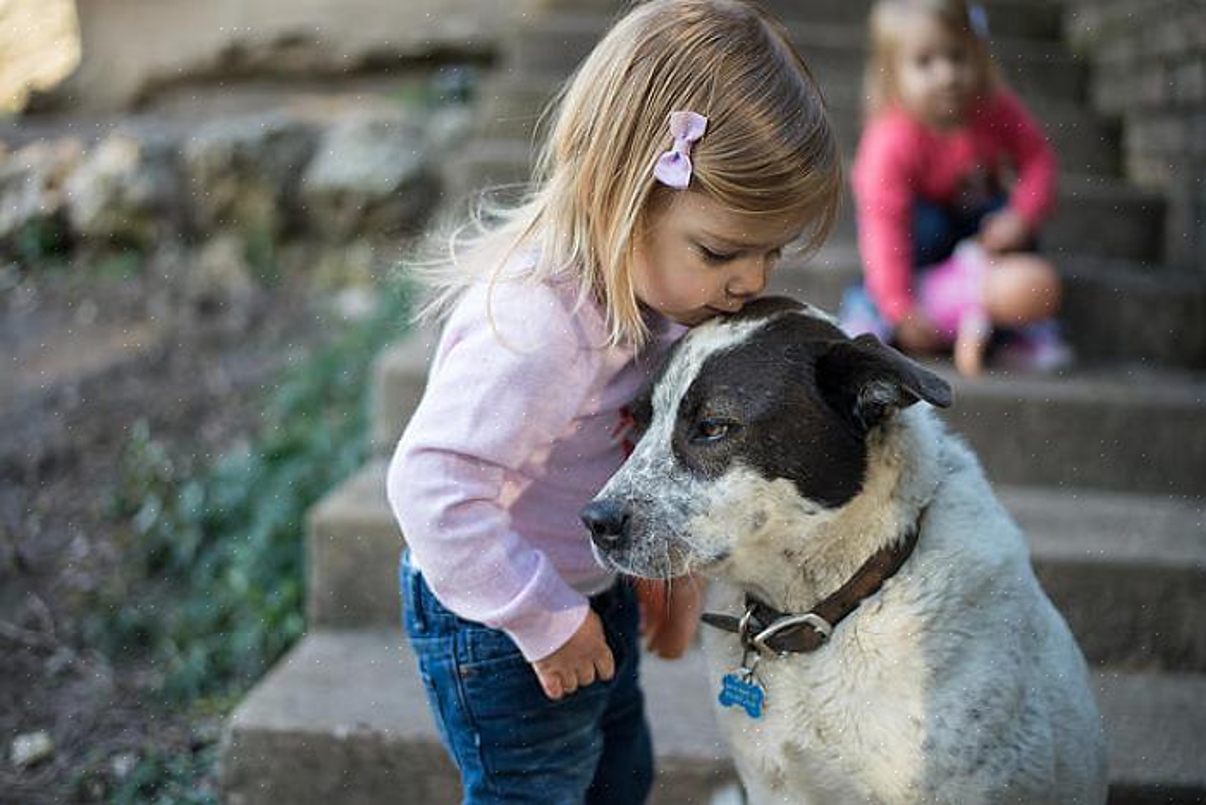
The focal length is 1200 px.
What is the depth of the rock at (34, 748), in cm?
299.0
